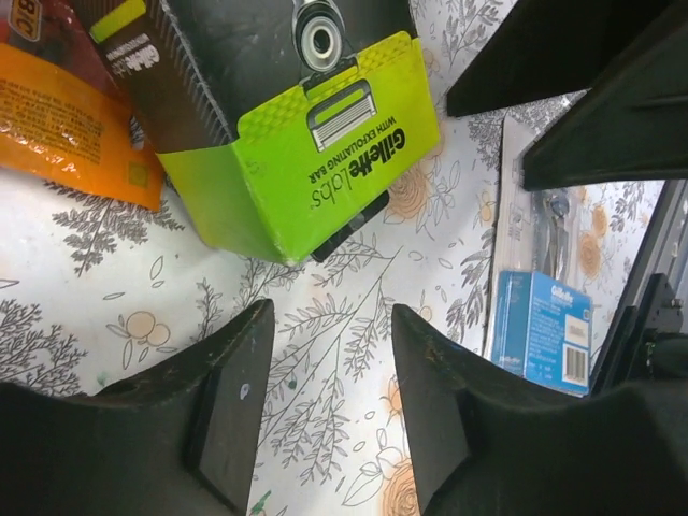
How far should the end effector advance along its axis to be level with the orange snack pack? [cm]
3.7 cm
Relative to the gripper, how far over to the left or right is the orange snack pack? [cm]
Left: 8.5 cm
